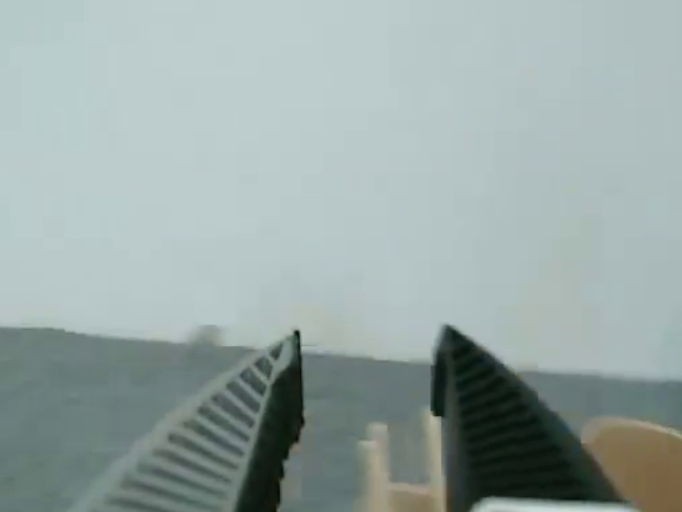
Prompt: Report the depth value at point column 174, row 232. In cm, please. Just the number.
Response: 51.0

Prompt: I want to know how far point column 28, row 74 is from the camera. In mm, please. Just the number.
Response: 456

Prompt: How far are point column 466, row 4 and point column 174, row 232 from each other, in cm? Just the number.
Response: 29.0

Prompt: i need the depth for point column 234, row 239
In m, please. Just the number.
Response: 0.512

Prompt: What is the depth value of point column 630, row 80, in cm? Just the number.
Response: 46.0

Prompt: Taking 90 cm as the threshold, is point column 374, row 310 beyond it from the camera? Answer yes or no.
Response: no

